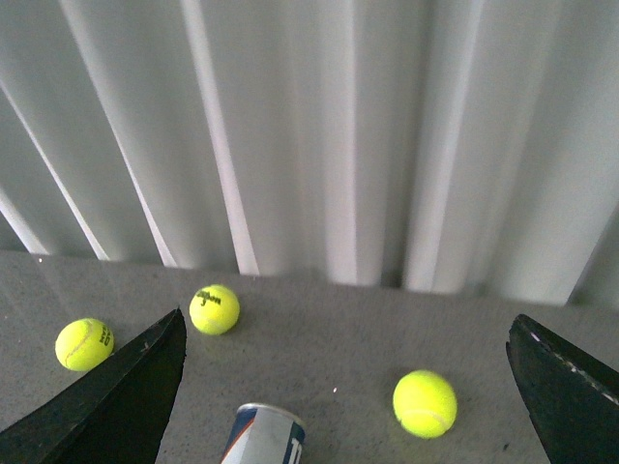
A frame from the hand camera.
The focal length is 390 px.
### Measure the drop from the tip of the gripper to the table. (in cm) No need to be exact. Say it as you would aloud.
Thirty-seven centimetres

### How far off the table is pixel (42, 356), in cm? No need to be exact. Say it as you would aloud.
Zero centimetres

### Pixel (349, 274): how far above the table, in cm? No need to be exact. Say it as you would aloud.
Three centimetres

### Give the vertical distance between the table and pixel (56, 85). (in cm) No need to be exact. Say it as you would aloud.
Thirty-two centimetres

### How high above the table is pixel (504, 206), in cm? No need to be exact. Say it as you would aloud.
Sixteen centimetres

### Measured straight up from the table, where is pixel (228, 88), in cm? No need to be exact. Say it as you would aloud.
Thirty-three centimetres

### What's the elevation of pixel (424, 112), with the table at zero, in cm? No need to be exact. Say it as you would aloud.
Twenty-nine centimetres

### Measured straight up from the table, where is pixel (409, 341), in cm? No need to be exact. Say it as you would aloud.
Zero centimetres

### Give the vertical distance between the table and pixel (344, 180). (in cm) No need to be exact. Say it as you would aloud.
Twenty centimetres

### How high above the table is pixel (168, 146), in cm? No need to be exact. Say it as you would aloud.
Twenty-four centimetres

